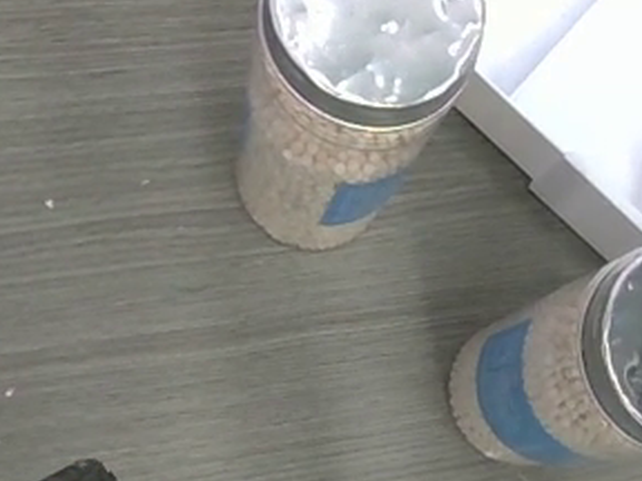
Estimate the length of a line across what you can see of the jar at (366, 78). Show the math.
True size ≈ 5.5 cm
Edge pixels: (252, 62), (459, 92)
Size in the image = √((459 - 252)² + (92 - 62)²) = 209 px
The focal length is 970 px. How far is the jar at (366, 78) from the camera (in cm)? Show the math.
Distance from the camera = focal length · true size / size in the image = 970 · 5.5 / 209 = 25.5 cm
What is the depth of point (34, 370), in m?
0.36
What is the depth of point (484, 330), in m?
0.37
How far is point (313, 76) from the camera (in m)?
0.24
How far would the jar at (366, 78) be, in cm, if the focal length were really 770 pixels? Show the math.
Distance from the camera = focal length · true size / size in the image = 770 · 5.5 / 209 = 20.3 cm
